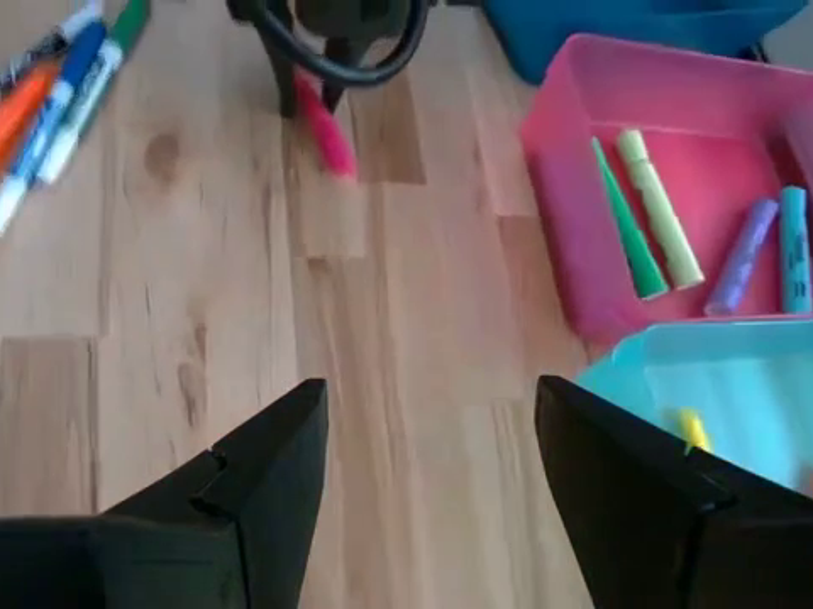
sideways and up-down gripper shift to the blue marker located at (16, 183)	left: 189 millimetres and up: 17 millimetres
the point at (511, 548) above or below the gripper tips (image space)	below
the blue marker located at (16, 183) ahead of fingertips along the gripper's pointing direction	168 millimetres
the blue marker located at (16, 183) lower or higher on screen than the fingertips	higher
